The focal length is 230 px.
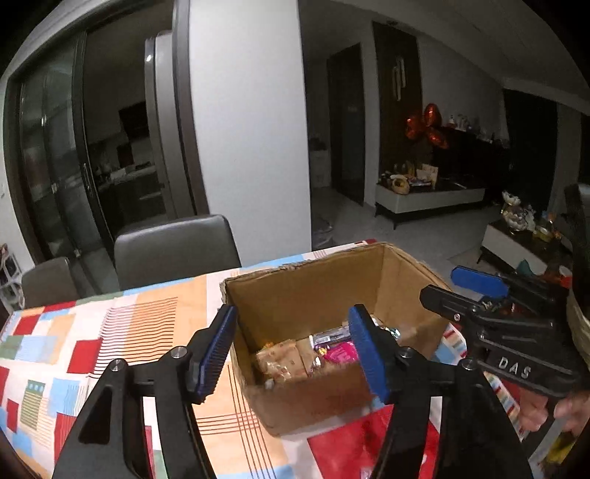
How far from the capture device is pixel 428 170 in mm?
2075

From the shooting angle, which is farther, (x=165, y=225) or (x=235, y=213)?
(x=235, y=213)

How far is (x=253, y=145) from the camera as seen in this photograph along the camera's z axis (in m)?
1.083

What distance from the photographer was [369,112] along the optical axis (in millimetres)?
2042

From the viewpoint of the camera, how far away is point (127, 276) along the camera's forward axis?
19.97 inches

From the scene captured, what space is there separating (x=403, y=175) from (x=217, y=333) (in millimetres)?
2526

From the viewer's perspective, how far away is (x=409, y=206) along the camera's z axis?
6.748 ft

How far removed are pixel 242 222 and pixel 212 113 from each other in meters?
0.639

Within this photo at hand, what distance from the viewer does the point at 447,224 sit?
7.192 ft

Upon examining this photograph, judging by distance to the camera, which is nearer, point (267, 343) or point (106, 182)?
point (267, 343)

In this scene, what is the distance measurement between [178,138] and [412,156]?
236.4 centimetres

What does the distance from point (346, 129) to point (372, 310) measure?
2920 millimetres

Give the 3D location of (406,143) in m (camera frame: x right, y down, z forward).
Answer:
(1.277, -1.196, 2.083)

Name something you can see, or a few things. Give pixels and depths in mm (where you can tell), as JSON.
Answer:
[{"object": "colourful tablecloth", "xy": [92, 331]}, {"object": "open cardboard box", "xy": [402, 269], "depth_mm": 279}, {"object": "small wrapper", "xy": [368, 472]}]

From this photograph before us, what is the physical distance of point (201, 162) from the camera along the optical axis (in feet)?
3.430

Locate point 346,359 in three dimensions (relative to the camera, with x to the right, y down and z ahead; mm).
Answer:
(74, 147, 276)

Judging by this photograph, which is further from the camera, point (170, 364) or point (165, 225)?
point (165, 225)

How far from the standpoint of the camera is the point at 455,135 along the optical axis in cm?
207.3
